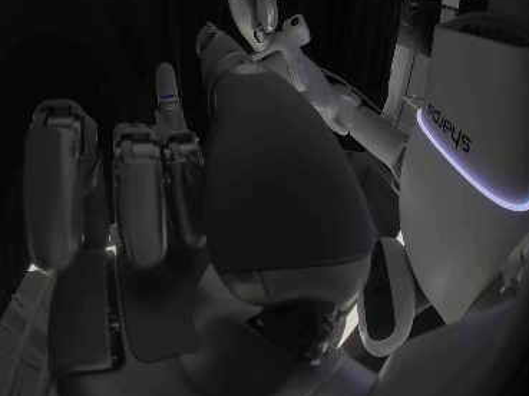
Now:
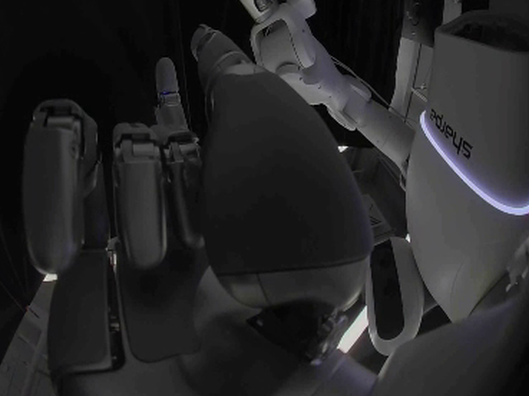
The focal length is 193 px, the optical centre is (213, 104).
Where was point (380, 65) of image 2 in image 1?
[375, 70]
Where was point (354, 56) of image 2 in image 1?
[349, 60]
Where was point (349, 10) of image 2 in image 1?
[346, 14]
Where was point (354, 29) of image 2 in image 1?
[350, 33]
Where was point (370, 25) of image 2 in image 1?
[366, 30]
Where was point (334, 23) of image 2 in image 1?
[331, 26]
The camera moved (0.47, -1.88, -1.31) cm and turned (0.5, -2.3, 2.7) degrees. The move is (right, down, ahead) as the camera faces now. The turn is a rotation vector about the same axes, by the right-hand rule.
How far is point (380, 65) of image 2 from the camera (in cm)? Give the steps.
Same point in image 1: (375, 70)
Lens distortion: too large to triangulate
Depth ~ 114.9 cm
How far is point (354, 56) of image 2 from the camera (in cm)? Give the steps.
Same point in image 1: (349, 60)
Lens distortion: too large to triangulate
Depth ~ 119.2 cm
